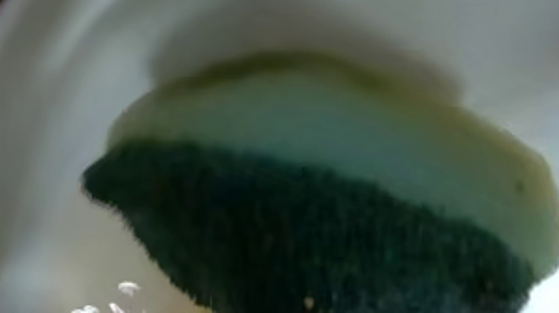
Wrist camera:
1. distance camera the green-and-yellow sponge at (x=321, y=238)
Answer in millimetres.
73 mm
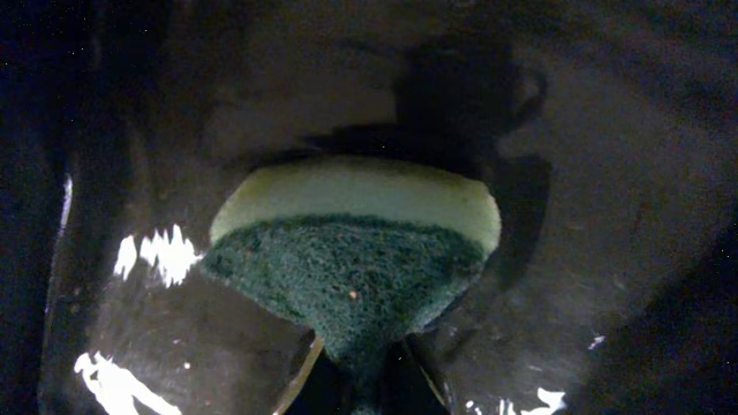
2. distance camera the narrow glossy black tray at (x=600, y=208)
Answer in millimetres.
82 mm
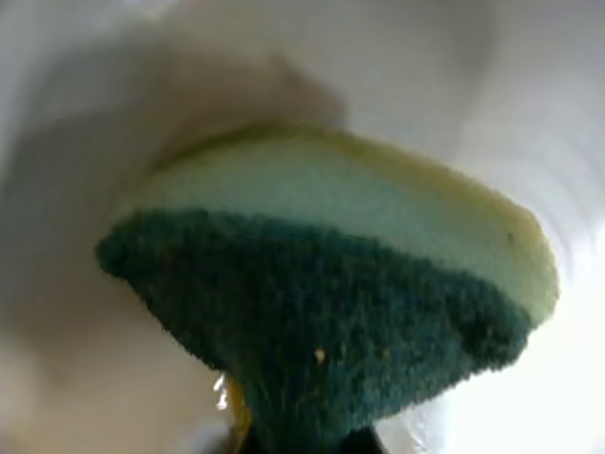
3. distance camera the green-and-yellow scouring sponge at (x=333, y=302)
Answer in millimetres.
76 mm
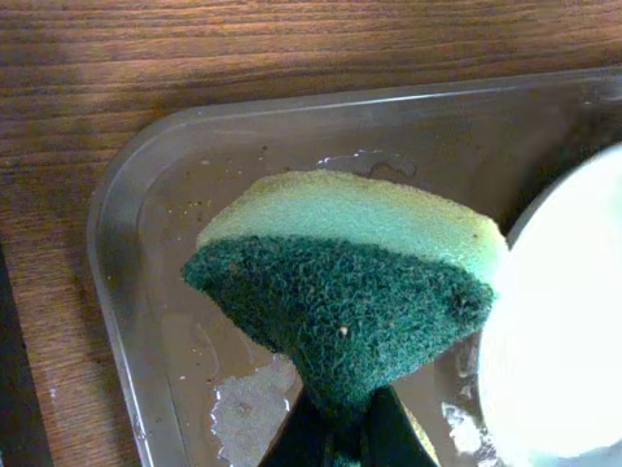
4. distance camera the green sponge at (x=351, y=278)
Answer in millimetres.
75 mm
